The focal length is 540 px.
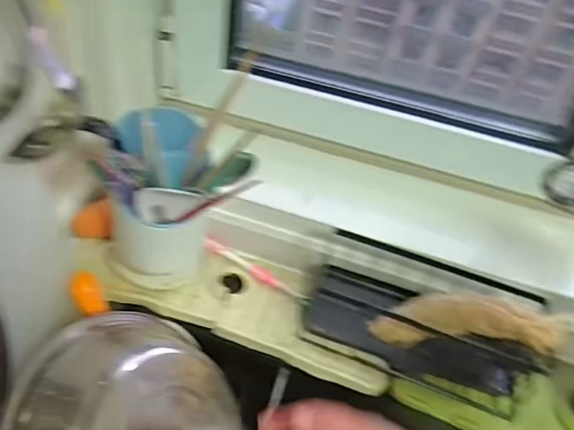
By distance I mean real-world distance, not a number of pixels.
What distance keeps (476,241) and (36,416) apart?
579 millimetres

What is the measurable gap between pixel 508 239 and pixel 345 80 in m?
0.296

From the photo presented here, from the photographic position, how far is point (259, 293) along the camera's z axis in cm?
64.3

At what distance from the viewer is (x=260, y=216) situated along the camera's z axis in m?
0.654

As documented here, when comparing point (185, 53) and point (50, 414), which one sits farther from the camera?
point (185, 53)

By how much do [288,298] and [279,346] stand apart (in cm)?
6.7

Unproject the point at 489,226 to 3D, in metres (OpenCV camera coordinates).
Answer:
(0.261, 0.015, 0.753)

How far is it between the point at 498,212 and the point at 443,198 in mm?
69

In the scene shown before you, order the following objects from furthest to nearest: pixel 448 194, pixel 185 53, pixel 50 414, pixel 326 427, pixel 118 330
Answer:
pixel 448 194
pixel 185 53
pixel 118 330
pixel 50 414
pixel 326 427

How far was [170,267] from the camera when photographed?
630mm

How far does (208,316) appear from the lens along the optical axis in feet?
1.976

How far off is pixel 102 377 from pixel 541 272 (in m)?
0.543

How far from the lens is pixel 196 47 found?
694mm

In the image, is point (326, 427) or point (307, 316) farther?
point (307, 316)

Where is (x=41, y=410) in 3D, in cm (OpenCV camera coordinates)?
(-21.2, 17.0, 45.0)

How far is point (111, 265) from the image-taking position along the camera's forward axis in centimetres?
63.3

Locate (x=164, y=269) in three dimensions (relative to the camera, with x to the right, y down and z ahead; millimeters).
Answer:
(-144, 64, 625)

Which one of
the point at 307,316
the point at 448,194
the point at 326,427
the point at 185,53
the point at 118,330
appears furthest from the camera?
the point at 448,194

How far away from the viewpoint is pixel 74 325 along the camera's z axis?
21.10 inches

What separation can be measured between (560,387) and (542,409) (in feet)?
0.182

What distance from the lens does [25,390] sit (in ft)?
1.456

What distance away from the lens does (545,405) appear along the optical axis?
0.613 meters
